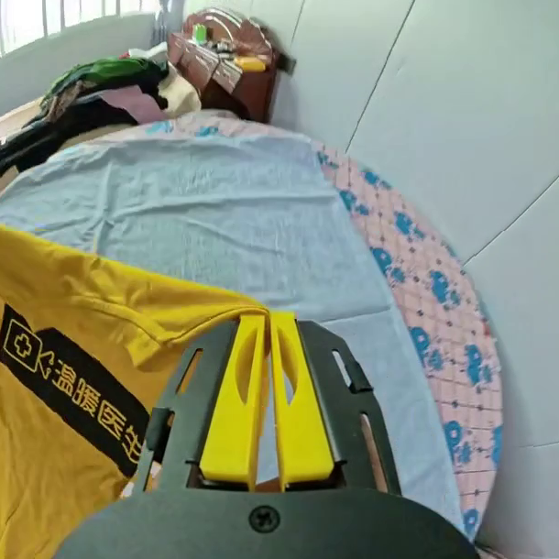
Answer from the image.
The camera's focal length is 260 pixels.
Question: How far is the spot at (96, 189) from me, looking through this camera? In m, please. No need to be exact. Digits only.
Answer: 0.48

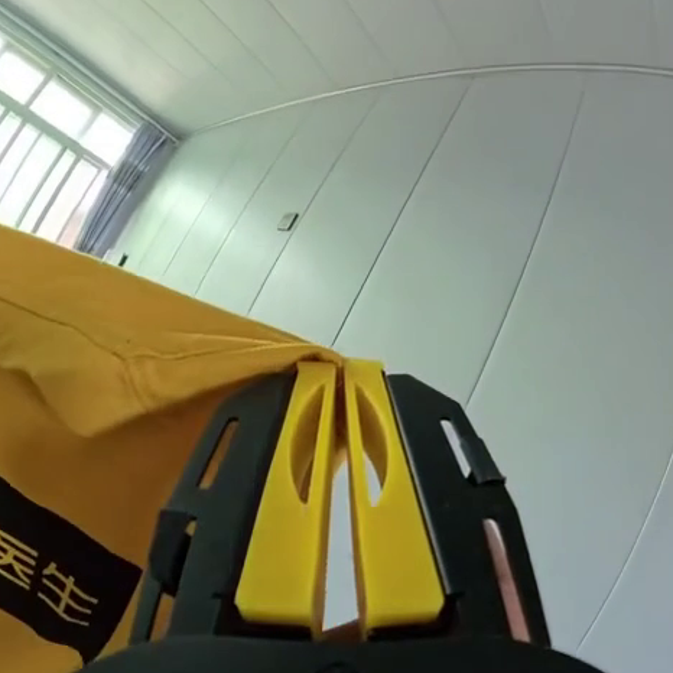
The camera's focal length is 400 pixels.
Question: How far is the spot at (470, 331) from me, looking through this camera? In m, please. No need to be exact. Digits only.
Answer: 1.23

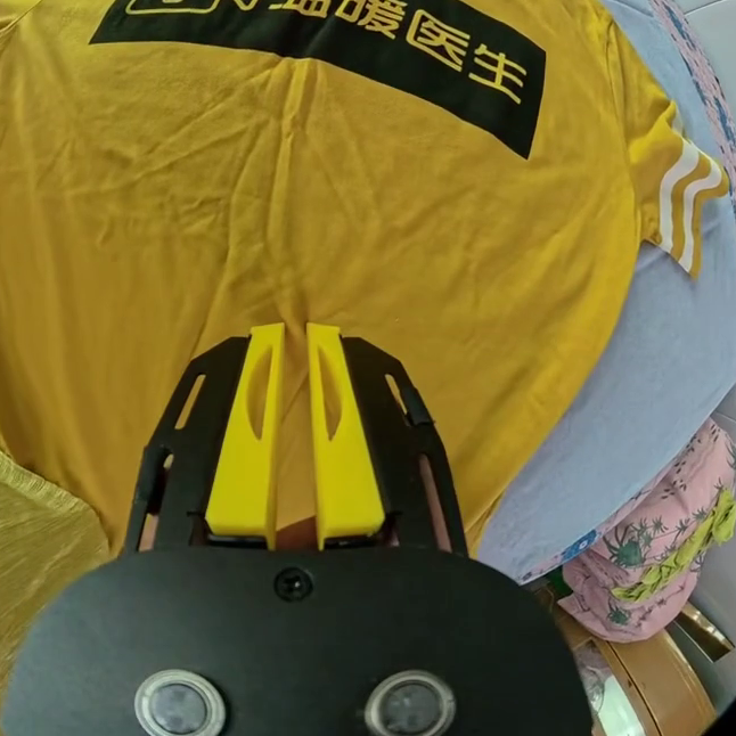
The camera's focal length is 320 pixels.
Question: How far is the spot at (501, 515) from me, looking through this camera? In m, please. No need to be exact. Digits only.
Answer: 0.28

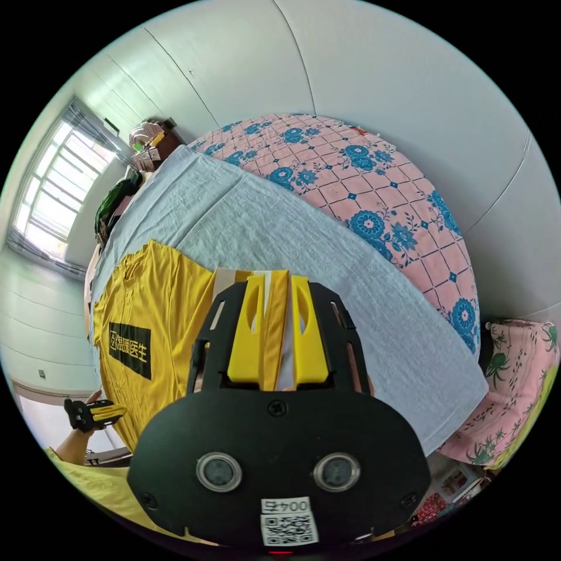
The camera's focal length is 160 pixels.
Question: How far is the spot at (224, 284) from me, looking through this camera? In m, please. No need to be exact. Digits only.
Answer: 0.25

